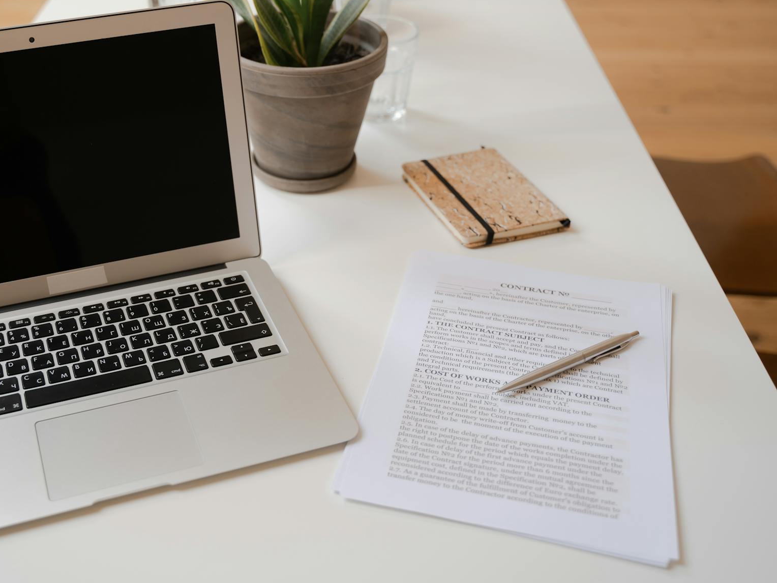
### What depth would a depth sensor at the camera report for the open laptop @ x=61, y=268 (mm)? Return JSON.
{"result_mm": 889}

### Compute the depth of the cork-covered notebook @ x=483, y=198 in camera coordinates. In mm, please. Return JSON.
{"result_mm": 1006}

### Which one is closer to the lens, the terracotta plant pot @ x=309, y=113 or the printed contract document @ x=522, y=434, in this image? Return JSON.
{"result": "printed contract document"}

